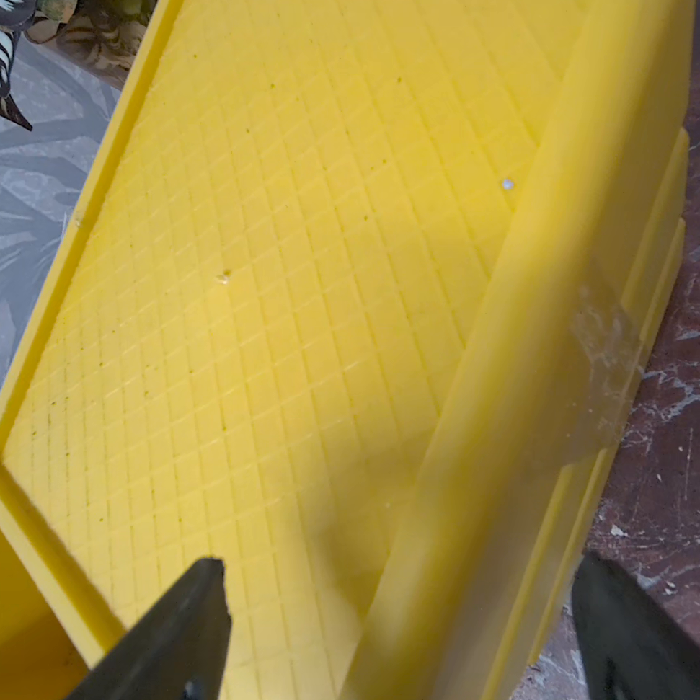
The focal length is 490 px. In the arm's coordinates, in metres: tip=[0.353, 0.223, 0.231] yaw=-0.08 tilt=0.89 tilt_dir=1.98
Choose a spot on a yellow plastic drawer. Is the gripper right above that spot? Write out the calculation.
Yellow plastic drawer: at (326, 368)
Where the gripper would land: (402, 578)
Offset right in the picture ≈ -0.021 m
Offset up in the picture ≈ 0.040 m
Picture right, in the arm's axes = (cos(yaw), sin(yaw)) = (cos(-0.08), sin(-0.08)) = (0.997, -0.080)
Picture up, in the arm's axes = (-sin(yaw), cos(yaw)) = (0.080, 0.997)
Move = offset right × picture right + offset up × picture up = -0.021 × (0.997, -0.080) + 0.040 × (0.080, 0.997) = (-0.018, 0.042) m
New position = tip + move = (0.353, 0.223) + (-0.018, 0.042) = (0.335, 0.265) m
Length of the move = √((-0.018)² + 0.042²) = 0.046 m
Lined up (within 0.02 m)? 0.046 ≥ 0.02, so no
